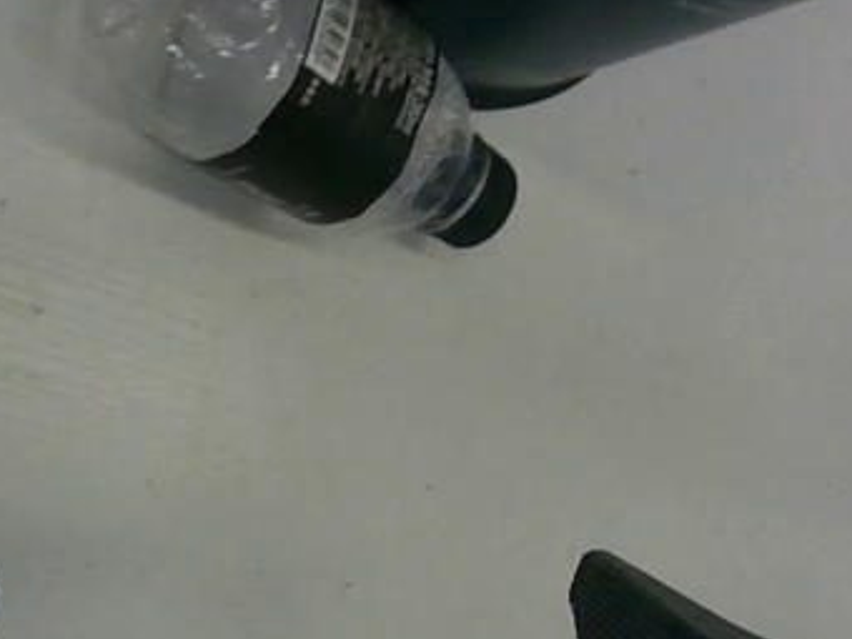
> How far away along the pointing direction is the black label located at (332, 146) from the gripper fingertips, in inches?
Roughly 5.3 in.
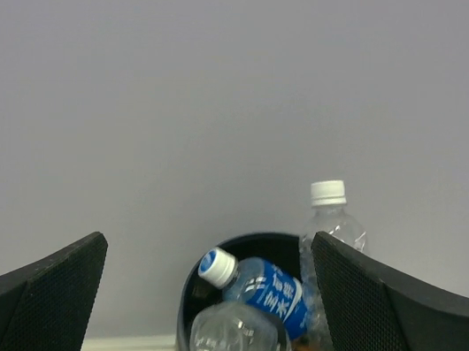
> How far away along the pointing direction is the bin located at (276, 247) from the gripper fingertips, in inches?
Roughly 6.1 in.
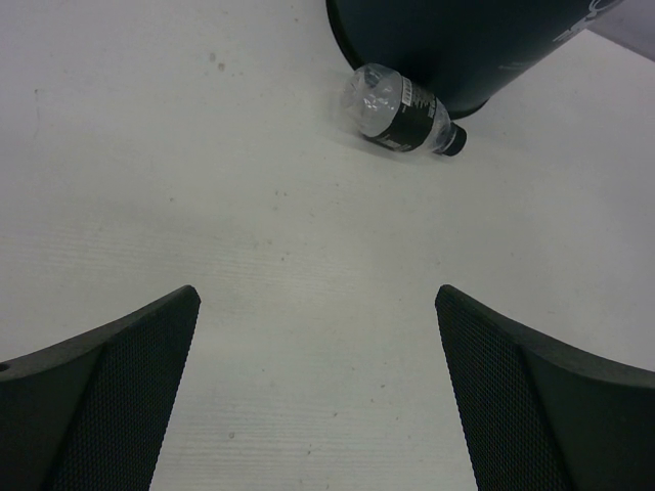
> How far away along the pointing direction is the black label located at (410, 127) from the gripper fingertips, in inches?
Roughly 9.5 in.
